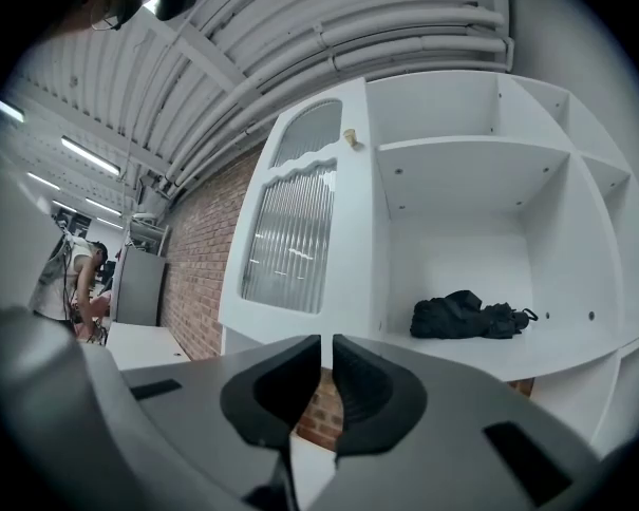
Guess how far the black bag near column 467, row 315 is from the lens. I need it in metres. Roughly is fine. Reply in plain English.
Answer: Along the camera's viewing axis, the black bag near column 467, row 315 is 0.22 m out.
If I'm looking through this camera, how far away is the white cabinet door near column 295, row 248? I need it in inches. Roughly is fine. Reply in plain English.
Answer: Measured from the camera, the white cabinet door near column 295, row 248 is 9 in away.
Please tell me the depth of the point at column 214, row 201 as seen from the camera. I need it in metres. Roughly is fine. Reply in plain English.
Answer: The distance between the lens and the point at column 214, row 201 is 1.29 m.
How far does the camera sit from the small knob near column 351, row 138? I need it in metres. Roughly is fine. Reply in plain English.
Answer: The small knob near column 351, row 138 sits 0.22 m from the camera.
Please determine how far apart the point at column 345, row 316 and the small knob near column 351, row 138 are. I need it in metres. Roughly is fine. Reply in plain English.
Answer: The point at column 345, row 316 and the small knob near column 351, row 138 sit about 0.26 m from each other.
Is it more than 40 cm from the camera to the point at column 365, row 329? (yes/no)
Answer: no
